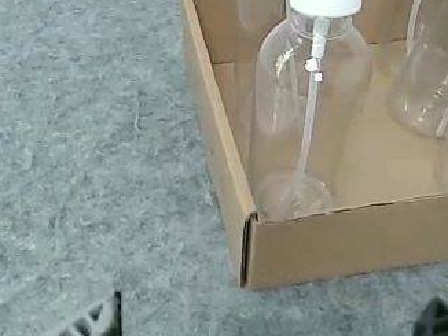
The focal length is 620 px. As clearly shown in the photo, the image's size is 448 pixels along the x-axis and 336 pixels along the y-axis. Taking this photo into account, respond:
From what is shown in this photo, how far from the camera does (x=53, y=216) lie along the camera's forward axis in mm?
270

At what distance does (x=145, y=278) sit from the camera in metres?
0.25

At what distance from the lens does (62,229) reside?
0.868 ft

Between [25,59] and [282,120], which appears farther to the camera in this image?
[25,59]

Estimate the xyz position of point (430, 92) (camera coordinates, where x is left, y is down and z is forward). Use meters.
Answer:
(-0.102, -0.037, 0.317)

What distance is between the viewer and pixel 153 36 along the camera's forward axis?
35.5 cm

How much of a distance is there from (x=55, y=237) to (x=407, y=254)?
0.15m

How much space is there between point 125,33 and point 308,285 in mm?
190

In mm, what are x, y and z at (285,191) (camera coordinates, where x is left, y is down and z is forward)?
(-25, 10, 260)

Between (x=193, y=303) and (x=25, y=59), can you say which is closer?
(x=193, y=303)

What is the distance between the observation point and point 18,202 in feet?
0.91

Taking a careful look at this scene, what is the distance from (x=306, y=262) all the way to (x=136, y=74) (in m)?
0.15

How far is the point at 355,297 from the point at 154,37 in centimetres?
19.1

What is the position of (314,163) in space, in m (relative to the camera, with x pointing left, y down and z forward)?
(-0.036, -0.002, 0.252)

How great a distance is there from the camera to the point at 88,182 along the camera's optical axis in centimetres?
28.2

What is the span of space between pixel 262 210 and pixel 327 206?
2.8cm

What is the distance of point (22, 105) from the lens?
1.051 ft

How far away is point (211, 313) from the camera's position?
23.6 centimetres

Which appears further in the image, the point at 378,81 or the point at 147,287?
the point at 378,81

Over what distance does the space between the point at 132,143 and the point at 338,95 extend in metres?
0.11

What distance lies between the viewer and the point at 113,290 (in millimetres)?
243
